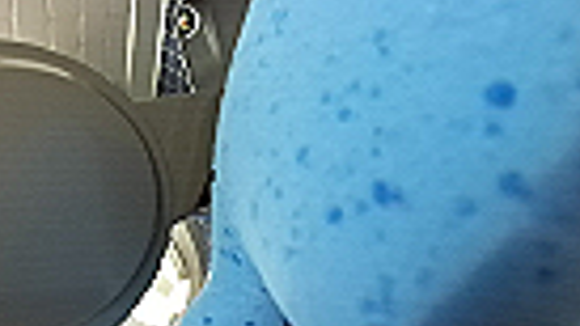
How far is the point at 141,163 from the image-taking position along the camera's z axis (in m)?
0.174

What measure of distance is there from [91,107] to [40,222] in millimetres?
54

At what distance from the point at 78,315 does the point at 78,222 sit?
1.57 inches

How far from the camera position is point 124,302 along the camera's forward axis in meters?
0.166

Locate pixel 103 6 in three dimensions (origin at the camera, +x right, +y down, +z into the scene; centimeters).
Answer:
(-48.2, -40.6, 91.4)

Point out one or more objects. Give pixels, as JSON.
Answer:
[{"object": "sponge", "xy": [391, 137]}]

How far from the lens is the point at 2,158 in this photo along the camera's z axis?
13.4cm

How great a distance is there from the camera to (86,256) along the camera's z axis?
153 mm

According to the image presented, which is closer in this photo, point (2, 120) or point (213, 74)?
point (2, 120)

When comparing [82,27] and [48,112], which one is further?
[82,27]

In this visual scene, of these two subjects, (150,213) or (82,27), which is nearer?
(150,213)

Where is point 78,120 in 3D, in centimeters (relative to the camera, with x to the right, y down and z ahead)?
(-9.3, -1.9, 15.6)

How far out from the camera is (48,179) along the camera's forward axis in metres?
0.145

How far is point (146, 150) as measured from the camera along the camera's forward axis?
17.9 centimetres

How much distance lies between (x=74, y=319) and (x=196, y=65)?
0.609 m

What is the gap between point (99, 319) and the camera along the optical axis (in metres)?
0.158

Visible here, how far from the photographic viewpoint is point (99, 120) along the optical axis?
0.532 feet
